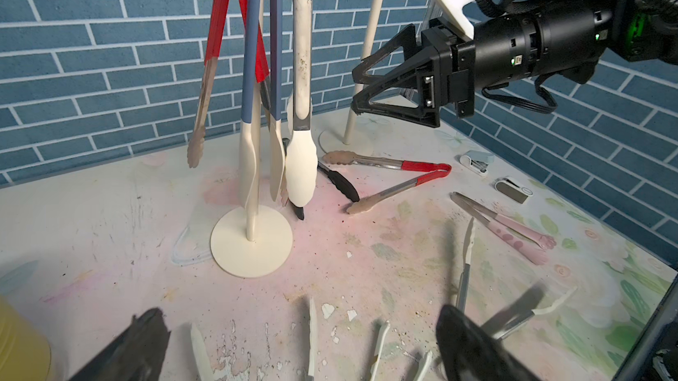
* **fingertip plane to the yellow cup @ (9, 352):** 8 centimetres
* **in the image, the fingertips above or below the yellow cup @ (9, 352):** Above
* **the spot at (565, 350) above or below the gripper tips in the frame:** Below
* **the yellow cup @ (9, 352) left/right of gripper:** Left
